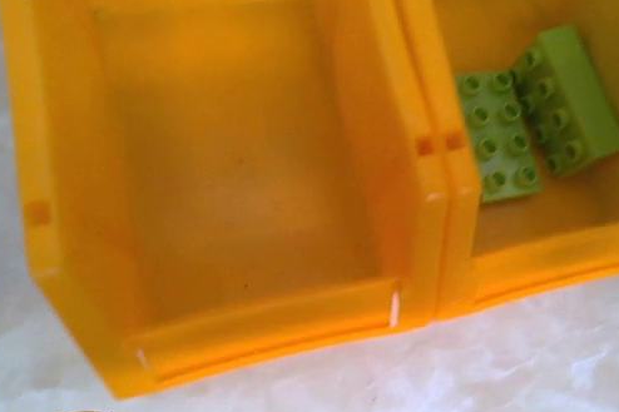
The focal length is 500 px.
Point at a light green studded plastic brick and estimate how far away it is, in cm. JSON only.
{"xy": [491, 107], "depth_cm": 23.6}
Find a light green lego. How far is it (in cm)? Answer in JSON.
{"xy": [569, 112], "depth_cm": 22.3}
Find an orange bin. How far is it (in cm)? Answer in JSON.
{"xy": [474, 11], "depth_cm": 25.6}
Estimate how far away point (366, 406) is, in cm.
21.6
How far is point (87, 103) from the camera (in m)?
0.178
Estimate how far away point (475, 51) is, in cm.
25.2
